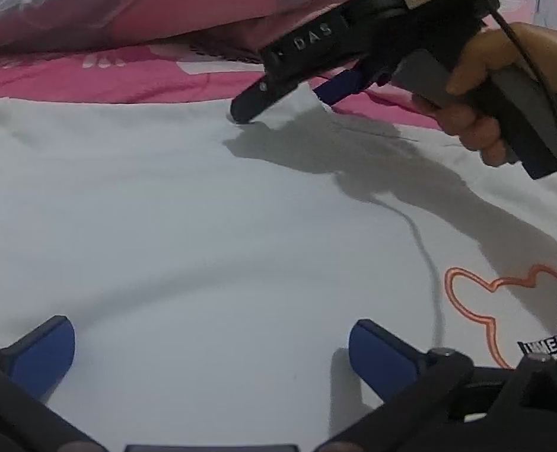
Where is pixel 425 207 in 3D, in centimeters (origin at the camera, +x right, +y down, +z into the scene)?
(8.8, -1.1, 25.4)

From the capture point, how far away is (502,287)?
210 mm

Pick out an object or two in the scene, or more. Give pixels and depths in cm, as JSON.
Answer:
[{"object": "pink bedsheet", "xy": [101, 77], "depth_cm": 30.9}, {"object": "white T-shirt", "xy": [149, 219], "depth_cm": 18.4}]

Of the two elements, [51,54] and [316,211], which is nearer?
[316,211]

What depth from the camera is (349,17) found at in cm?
20.8

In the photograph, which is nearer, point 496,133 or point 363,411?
point 363,411

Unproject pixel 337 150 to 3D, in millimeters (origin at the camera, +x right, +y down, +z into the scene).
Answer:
(38, -47, 279)

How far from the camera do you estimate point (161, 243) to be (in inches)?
6.90

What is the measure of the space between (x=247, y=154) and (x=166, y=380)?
15.0cm

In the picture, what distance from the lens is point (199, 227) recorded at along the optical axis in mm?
188

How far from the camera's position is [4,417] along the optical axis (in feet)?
0.199

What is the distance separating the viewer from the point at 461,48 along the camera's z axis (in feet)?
0.727

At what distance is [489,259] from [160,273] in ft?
0.572

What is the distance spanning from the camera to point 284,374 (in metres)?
0.139

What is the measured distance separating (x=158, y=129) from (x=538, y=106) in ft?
0.721

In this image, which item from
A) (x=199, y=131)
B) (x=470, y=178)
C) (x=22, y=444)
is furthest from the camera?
(x=470, y=178)

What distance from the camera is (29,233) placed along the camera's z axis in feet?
0.523

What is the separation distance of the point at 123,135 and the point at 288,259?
4.81 inches
